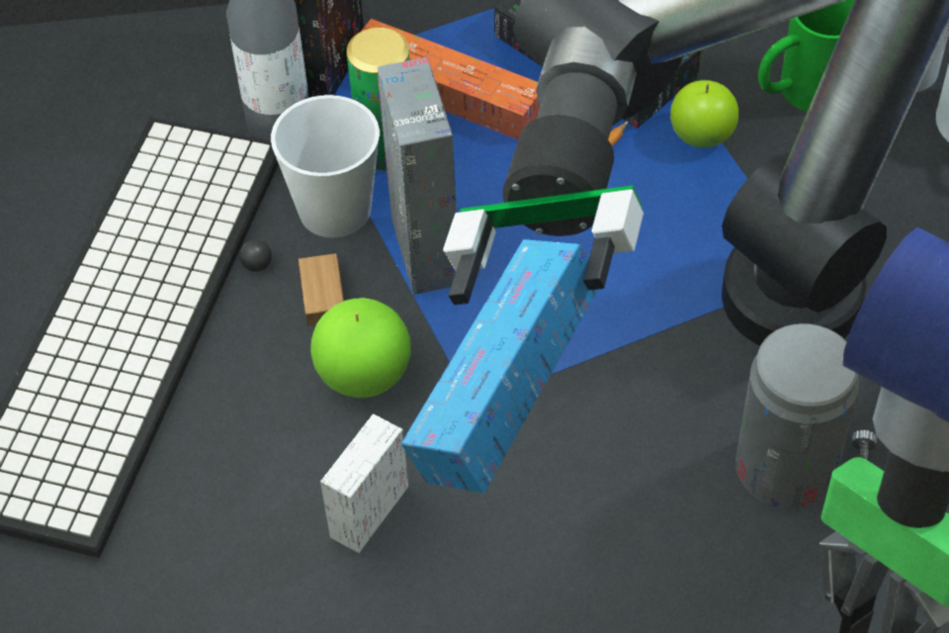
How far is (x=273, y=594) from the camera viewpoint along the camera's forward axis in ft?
4.601

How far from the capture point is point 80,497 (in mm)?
1439

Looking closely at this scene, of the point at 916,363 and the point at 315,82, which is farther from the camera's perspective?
the point at 315,82

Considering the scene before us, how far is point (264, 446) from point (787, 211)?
1.499ft

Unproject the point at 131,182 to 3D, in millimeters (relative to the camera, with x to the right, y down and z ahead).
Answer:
(-304, -119, 1631)

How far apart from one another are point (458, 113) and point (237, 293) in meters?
0.274

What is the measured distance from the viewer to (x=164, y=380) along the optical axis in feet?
4.943

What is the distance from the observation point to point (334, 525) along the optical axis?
1408 millimetres

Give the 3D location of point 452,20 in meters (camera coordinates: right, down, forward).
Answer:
(-0.021, -0.284, 1.766)

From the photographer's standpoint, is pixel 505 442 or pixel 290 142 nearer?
pixel 505 442

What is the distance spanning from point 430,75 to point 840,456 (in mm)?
436

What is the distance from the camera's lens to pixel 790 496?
1.413 meters

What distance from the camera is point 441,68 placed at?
167.7cm

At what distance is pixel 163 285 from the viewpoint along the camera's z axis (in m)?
1.562

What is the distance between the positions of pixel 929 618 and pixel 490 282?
562 millimetres

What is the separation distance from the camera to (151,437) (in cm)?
148.1
